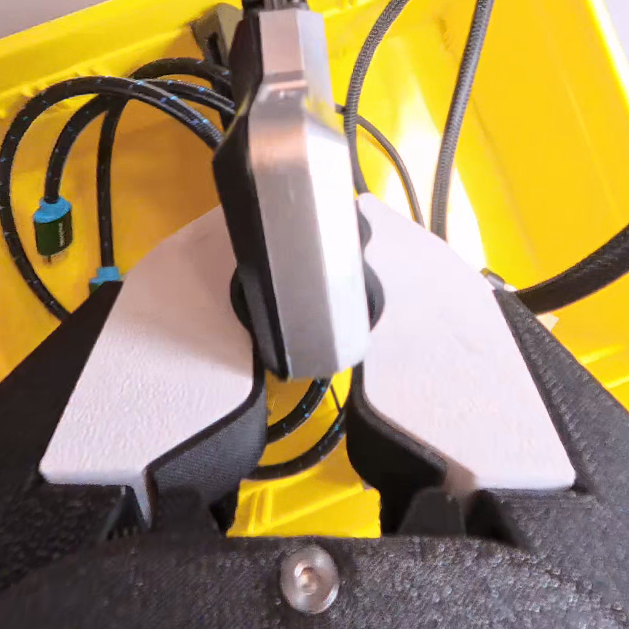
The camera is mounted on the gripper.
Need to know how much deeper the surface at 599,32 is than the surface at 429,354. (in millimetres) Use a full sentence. The distance from the camera to the surface at 599,32 exceeds that to the surface at 429,354 by 86mm.
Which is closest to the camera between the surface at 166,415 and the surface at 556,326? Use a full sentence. Of the two, the surface at 166,415 and the surface at 556,326, the one nearest the camera is the surface at 166,415.
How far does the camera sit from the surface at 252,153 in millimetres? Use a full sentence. The surface at 252,153 appears at a camera distance of 62mm.
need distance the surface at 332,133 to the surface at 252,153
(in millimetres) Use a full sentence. The actual distance between the surface at 332,133 and the surface at 252,153 is close to 13mm.
